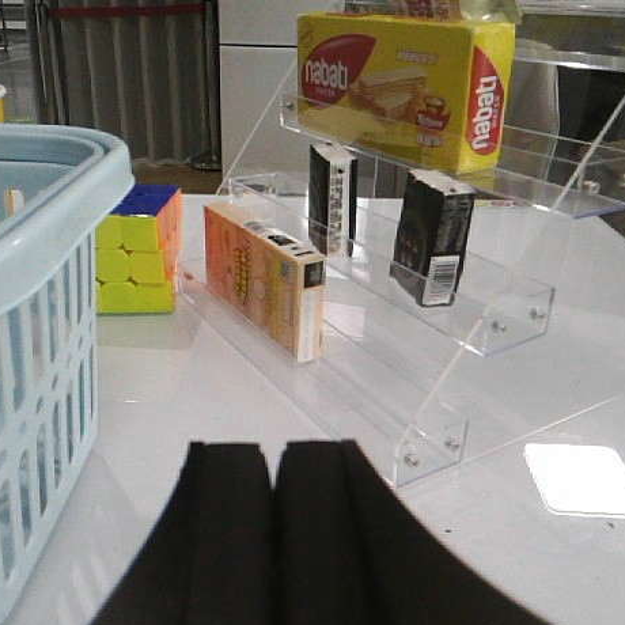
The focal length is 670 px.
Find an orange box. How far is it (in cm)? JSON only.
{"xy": [265, 280], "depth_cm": 51.1}
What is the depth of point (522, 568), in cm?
33.5
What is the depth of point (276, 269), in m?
0.493
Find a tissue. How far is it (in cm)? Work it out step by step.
Position in the image: (432, 238)
Edge pixels: (419, 304), (443, 174)
Size in pixels = sqrt((443 - 419)^2 + (304 - 174)^2) = 132 px
Actual size: about 8.1 cm
Distance from the camera = focal length * actual size / size in pixels = 670 * 8.1 / 132 = 41.1 cm
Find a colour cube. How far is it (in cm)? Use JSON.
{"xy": [139, 252], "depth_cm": 55.1}
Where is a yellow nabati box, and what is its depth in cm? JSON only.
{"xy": [401, 80], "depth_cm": 46.3}
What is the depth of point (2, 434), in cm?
25.6
